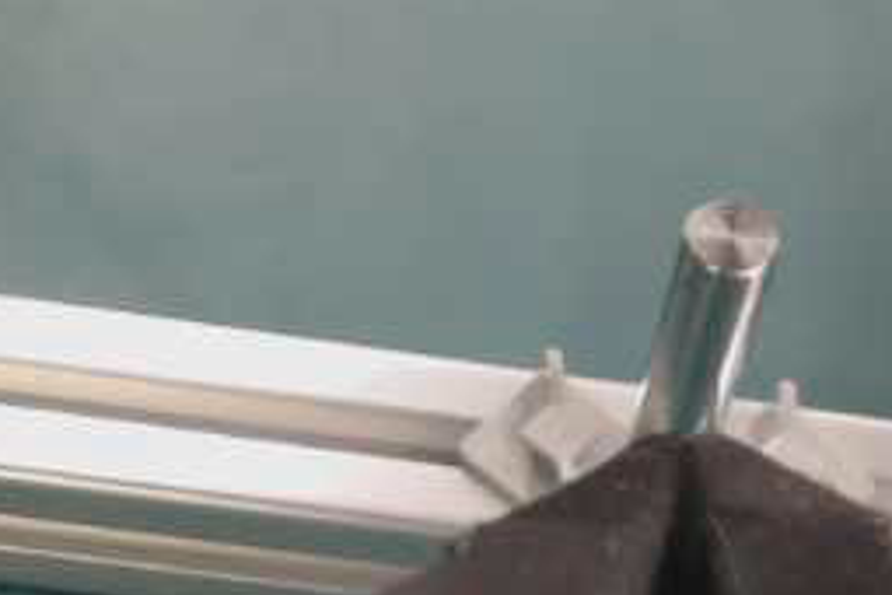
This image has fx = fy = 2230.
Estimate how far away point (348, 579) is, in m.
0.309
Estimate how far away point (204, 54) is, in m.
0.380
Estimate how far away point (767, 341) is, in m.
0.362
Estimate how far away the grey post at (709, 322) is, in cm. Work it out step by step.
Physical size: about 1.1 cm
Endpoints: (663, 310), (748, 333)
Size in pixels = sqrt((748 - 663)^2 + (333 - 310)^2) = 88 px
Depth = focal length * physical size / size in pixels = 2230 * 1.1 / 88 = 27.9 cm
